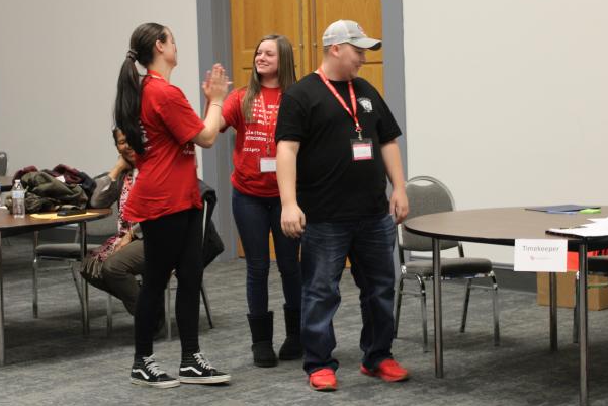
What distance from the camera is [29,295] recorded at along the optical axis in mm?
7388

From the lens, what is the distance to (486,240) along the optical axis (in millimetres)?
4175

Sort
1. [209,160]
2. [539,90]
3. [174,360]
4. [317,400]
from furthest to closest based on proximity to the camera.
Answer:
[209,160] > [539,90] > [174,360] > [317,400]

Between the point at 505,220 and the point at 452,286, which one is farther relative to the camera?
the point at 452,286

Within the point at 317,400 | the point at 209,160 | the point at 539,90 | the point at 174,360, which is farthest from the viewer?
the point at 209,160

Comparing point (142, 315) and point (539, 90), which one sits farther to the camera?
point (539, 90)

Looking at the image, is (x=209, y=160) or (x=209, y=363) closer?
(x=209, y=363)

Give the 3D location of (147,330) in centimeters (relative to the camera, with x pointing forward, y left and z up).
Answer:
(479, 64, -52)

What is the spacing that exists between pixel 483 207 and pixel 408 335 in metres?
1.54

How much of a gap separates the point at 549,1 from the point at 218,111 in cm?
264

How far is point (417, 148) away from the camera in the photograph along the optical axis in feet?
23.9

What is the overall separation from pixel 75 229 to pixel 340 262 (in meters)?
5.51

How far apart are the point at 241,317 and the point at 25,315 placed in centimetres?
128

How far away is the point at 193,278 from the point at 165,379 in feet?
1.41

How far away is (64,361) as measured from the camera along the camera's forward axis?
5395mm

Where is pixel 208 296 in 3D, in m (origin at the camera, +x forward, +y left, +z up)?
(7.04, 0.57, -0.56)

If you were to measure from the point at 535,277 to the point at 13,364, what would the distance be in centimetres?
301

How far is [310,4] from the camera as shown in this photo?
25.9ft

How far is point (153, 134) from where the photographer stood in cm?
459

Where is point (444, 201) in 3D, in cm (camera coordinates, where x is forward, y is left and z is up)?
(564, -68, 0)

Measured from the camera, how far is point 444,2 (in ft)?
23.0

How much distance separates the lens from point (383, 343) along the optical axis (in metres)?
4.81

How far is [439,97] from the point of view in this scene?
280 inches
